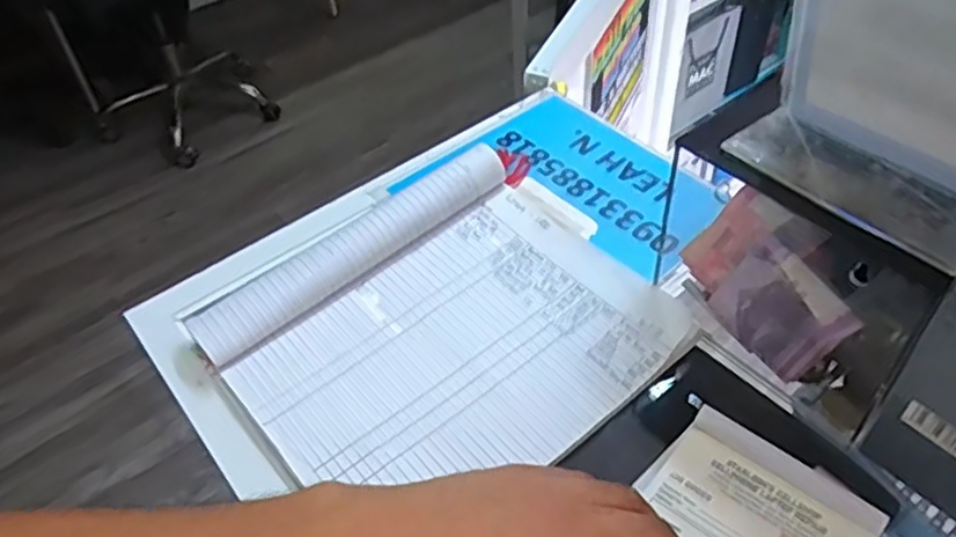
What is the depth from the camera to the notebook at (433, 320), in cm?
47.5
